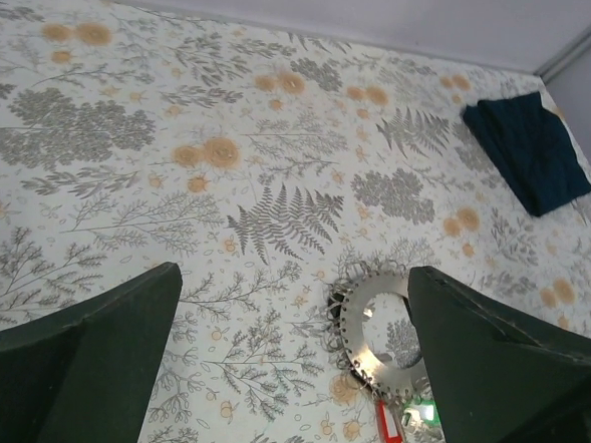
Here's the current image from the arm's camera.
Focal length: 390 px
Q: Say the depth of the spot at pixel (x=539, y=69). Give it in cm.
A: 85.5 cm from the camera.
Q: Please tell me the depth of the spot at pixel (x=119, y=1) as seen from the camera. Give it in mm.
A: Close to 526 mm.
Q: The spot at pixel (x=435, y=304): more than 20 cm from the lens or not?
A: No
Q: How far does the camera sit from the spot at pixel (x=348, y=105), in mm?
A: Looks like 587 mm.
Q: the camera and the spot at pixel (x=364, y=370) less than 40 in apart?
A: Yes
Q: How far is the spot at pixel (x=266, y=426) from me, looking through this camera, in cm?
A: The depth is 35.7 cm.
